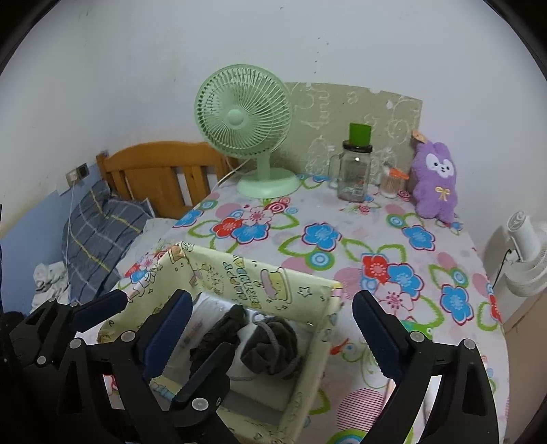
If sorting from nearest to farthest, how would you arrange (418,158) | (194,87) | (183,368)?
(183,368) → (418,158) → (194,87)

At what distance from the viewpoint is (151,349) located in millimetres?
65

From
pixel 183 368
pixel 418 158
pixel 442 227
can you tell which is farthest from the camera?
pixel 418 158

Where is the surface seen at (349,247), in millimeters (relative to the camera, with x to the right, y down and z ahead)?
(140, 24, 360)

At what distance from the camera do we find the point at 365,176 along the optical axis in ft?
1.431

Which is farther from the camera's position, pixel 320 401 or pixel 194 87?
pixel 194 87

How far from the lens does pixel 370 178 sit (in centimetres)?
56.7

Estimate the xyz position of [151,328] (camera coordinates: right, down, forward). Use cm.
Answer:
(-5.2, 4.1, 7.4)

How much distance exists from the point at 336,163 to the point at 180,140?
1.880 ft

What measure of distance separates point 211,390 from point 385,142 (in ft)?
2.068

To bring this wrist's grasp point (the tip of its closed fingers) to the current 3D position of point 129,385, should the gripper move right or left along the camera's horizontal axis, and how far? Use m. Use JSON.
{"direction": "left", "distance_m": 0.046}

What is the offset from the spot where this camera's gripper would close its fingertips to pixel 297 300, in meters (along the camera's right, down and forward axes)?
(0.025, 0.031, 0.077)

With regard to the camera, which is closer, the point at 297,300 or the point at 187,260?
the point at 297,300

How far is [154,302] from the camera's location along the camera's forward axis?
203 mm

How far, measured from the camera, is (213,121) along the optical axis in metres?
0.385

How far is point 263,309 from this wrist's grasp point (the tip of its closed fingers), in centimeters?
12.1

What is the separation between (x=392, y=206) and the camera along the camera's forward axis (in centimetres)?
46.5

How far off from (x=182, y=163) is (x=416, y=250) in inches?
30.98

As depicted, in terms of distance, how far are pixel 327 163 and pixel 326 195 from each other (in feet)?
0.459

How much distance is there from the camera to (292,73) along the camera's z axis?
45.5cm

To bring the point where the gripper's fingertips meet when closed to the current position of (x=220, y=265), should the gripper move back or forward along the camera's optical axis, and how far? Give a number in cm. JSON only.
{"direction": "forward", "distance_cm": 9.6}

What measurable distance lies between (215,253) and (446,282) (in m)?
0.374

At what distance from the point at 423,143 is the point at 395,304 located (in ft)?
1.446

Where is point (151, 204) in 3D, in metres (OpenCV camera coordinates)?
(-0.597, -0.148, 0.924)

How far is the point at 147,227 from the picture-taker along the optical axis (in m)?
0.652

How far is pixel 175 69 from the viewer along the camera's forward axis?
1.691 feet

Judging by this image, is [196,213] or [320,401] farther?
[196,213]
